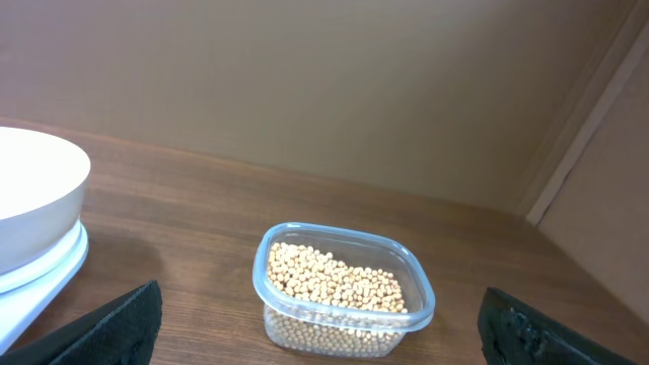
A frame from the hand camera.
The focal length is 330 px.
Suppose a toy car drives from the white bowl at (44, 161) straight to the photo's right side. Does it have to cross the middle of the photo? yes
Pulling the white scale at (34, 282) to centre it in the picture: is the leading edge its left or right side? right
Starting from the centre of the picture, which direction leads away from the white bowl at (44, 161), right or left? right
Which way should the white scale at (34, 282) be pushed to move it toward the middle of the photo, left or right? right
